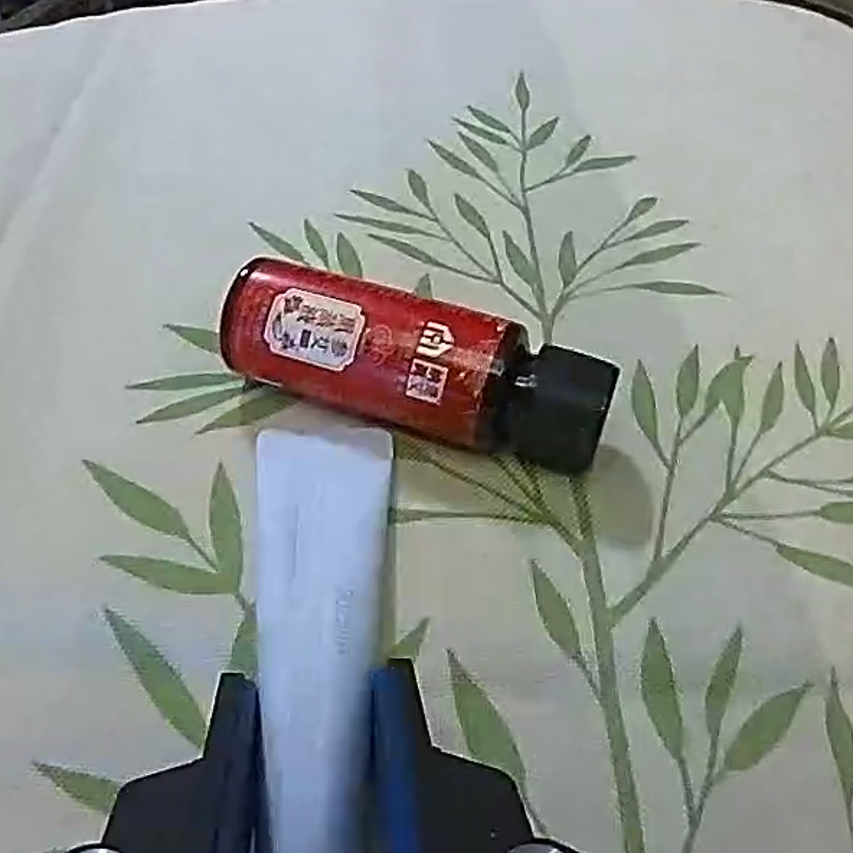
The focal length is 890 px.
Input: how wide the bottle seen at [369, 350] is?
Output: About 2.3 centimetres.
Input: how big is the bottle seen at [369, 350] lengthwise
Output: It comes to about 7.1 centimetres.
Input: From the camera, how far is the bottle seen at [369, 350]?
Output: Roughly 15.2 centimetres.
Input: Please report the distance between the lens and the black cap seen at [561, 395].
Output: Around 14.5 centimetres.
